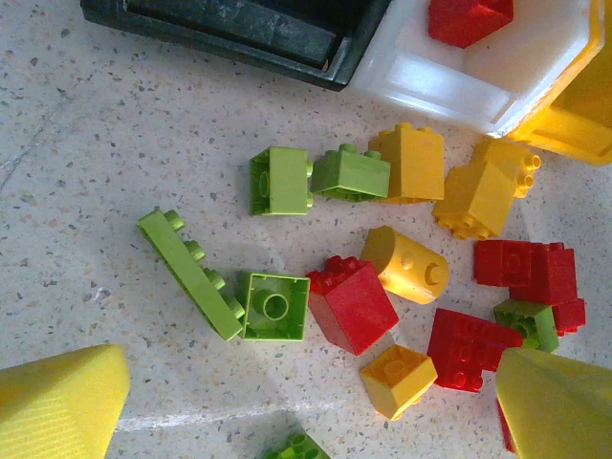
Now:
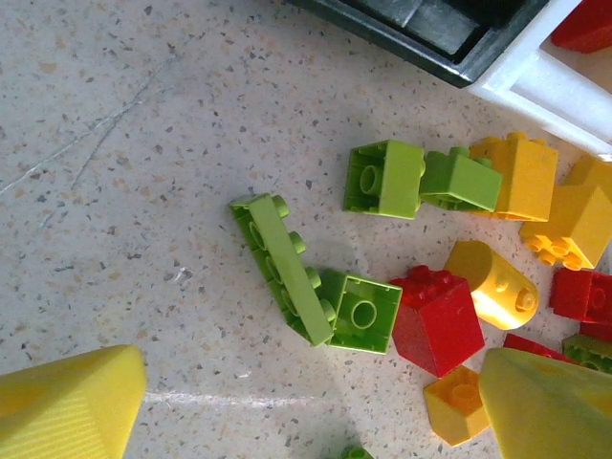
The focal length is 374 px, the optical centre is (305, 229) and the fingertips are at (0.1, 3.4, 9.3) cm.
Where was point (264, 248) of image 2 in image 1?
[164, 259]
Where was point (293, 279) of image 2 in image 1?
[194, 284]
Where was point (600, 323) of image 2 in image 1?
[518, 286]
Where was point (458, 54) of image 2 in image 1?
[325, 63]
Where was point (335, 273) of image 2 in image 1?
[246, 273]
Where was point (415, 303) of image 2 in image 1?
[323, 290]
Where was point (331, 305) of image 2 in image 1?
[238, 302]
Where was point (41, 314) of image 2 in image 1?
out of view
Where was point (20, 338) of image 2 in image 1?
out of view
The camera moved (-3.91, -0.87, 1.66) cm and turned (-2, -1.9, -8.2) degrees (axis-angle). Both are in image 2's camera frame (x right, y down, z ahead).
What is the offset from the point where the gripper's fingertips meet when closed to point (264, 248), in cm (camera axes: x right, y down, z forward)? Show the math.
Same point in image 1: (164, 259)
Lens distortion: small
Without the rotation = (164, 259) rotated by (2, 1.9, 8.2) degrees = (176, 226)
Shift in x = 176 - 264 = -88 px
Pixels from centre = 176 - 305 = -129 px
Depth = (focal length * move right - pixels from centre * move ahead) / shift = (374 * (-3.91) - (-129) * 1.66) / (-88) = (-1462.34 - (-214.14)) / (-88) = -1248.2 / (-88) = 14.2 cm
Right of the camera = (x - centre x) * depth / focal length = (264 - 305) * 14.2 / 374 = -1.6 cm
Down from the camera = (y - centre y) * depth / focal length = (248 - 229) * 14.2 / 374 = 0.7 cm
From the fingertips = (right, down, depth) - fingertips = (-1.6, 0.7, 14.2) - (0.1, 3.4, 9.3) = (-1.7, -2.7, 4.9) cm
Is that point where the fingertips would close? no
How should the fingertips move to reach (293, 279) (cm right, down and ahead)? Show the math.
Same point in image 1: (194, 284)
Lens distortion: small
Without the rotation = (194, 284) rotated by (2, 1.9, 8.2) degrees = (202, 255)
Shift in x = 202 - 293 = -91 px
Pixels from centre = 202 - 305 = -103 px
Depth = (focal length * move right - pixels from centre * move ahead) / shift = (374 * (-3.91) - (-103) * 1.66) / (-91) = (-1462.34 - (-170.98)) / (-91) = -1291.36 / (-91) = 14.2 cm
Right of the camera = (x - centre x) * depth / focal length = (293 - 305) * 14.2 / 374 = -0.5 cm
Down from the camera = (y - centre y) * depth / focal length = (279 - 229) * 14.2 / 374 = 1.9 cm
From the fingertips = (right, down, depth) - fingertips = (-0.5, 1.9, 14.2) - (0.1, 3.4, 9.3) = (-0.6, -1.5, 4.9) cm
Is that point where the fingertips would close? no
